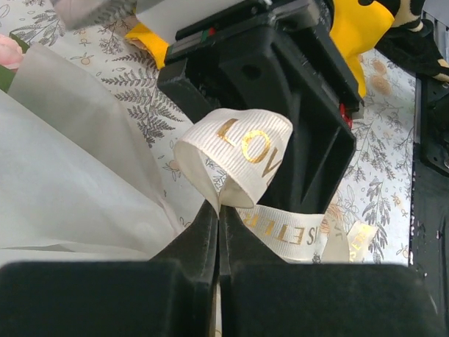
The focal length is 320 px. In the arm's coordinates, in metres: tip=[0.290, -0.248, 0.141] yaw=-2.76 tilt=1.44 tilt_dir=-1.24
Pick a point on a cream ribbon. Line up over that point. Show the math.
Cream ribbon: pixel (240, 137)
Where the gripper would land: (221, 203)
Offset right in the image ≈ -0.010 m (as if seen from straight overhead; perspective puts the point's pixel right of the landing spot)
Offset up in the image ≈ 0.000 m
Image right, in the arm's axes = (cos(yaw), sin(yaw)) = (cos(-2.76), sin(-2.76)) = (-0.928, -0.372)
Image up, in the arm's axes = (-sin(yaw), cos(yaw)) = (0.372, -0.928)
Move = offset right × image right + offset up × image up = -0.010 × (-0.928, -0.372) + 0.000 × (0.372, -0.928) = (0.009, 0.004) m
Target = tip + move = (0.290, -0.248) + (0.009, 0.004) = (0.299, -0.244) m
Distance to move = √(0.009² + 0.004²) = 0.010 m
Lined up before moving (within 0.02 m)? 0.010 < 0.02, so yes
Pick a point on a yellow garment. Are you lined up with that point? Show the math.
Yellow garment: pixel (363, 22)
Where the gripper would land: (221, 203)
Offset right in the image ≈ 0.178 m
Offset up in the image ≈ 0.263 m
Image right, in the arm's axes = (cos(yaw), sin(yaw)) = (cos(-2.76), sin(-2.76)) = (-0.928, -0.372)
Image up, in the arm's axes = (-sin(yaw), cos(yaw)) = (0.372, -0.928)
Move = offset right × image right + offset up × image up = 0.178 × (-0.928, -0.372) + 0.263 × (0.372, -0.928) = (-0.067, -0.310) m
Target = tip + move = (0.290, -0.248) + (-0.067, -0.310) = (0.223, -0.558) m
Distance to move = √((-0.067)² + (-0.310)²) = 0.317 m
Lined up (within 0.02 m)? 0.317 ≥ 0.02, so no
